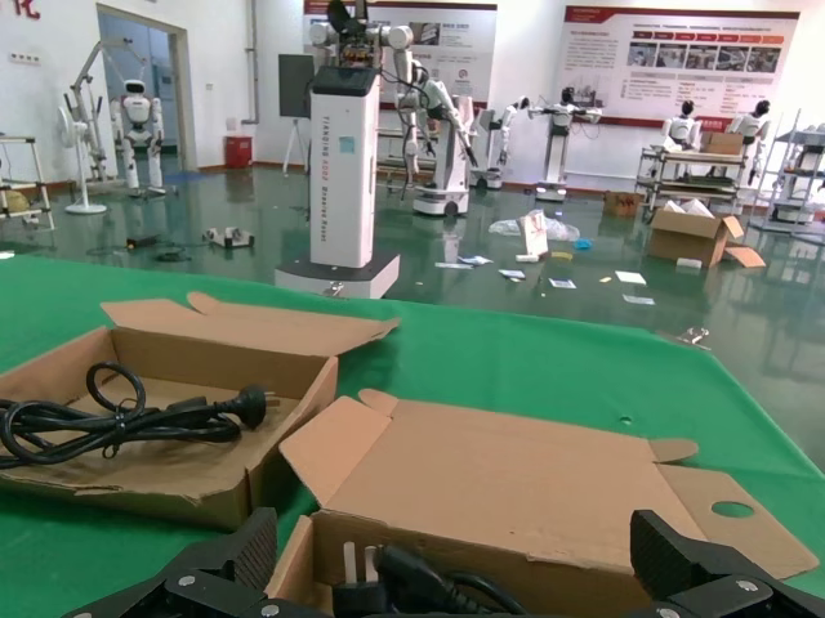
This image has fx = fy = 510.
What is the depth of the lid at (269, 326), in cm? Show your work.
True size ≈ 31.0 cm
Edges: (102, 305), (373, 340)
Size in pixels = √((373 − 102)² + (340 − 305)²) = 273 px
Distance from the camera = focal length × true size ÷ size in pixels = 510 × 31.0 ÷ 273 = 57.9 cm
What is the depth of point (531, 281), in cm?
365.1
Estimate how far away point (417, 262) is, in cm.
392.6
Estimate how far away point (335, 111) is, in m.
2.442
